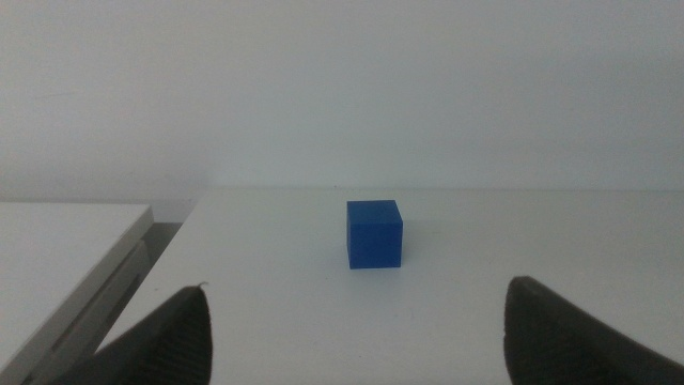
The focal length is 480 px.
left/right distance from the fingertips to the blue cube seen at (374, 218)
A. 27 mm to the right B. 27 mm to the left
A.
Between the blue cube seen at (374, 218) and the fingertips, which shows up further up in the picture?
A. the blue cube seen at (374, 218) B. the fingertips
A.
